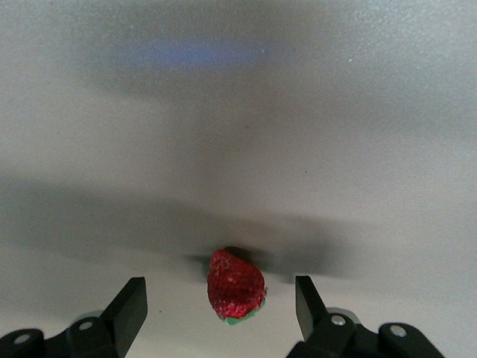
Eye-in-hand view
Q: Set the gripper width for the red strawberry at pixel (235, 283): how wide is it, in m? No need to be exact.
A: 0.03 m.
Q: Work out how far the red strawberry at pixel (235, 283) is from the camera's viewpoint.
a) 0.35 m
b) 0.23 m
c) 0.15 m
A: c) 0.15 m
